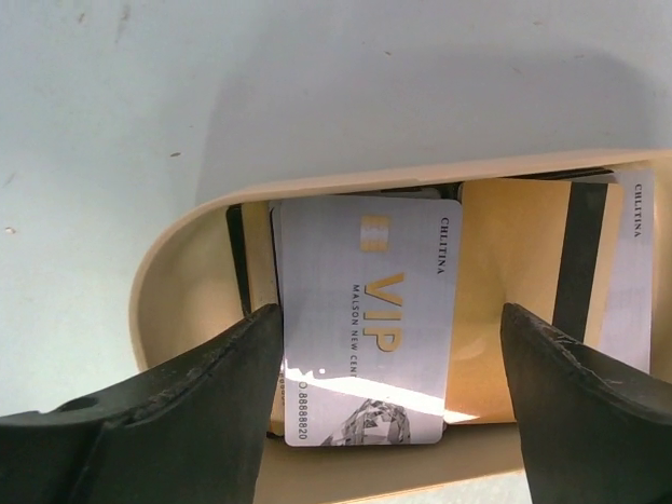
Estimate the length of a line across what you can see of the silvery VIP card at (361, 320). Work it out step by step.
Real size ≈ 5.4 cm
Opposite edges: (284, 320), (452, 320)
Size in pixels = 452 − 284 = 168 px
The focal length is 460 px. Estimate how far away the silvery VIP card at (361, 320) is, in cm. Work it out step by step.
Distance from the camera = focal length × real size / size in pixels = 460 × 5.4 / 168 = 14.8 cm
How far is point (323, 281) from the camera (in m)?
0.143
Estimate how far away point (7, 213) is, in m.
0.154
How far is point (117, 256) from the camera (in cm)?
16.2
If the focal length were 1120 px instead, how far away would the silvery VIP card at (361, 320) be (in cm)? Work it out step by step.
Distance from the camera = focal length × real size / size in pixels = 1120 × 5.4 / 168 = 36.0 cm
